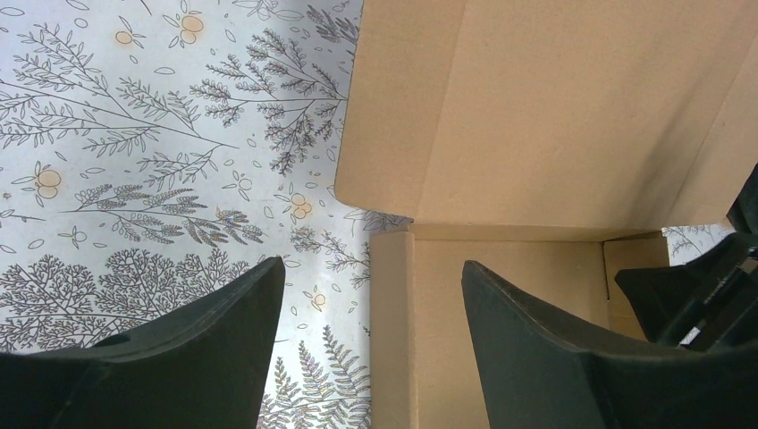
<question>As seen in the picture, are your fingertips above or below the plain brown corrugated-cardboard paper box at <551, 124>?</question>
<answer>Below</answer>
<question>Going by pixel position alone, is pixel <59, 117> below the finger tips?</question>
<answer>No</answer>
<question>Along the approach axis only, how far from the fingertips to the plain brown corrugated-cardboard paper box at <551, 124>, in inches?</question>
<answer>About 4.4 inches</answer>
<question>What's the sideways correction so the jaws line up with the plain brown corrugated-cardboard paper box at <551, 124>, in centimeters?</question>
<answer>Right: 10.5 centimeters</answer>
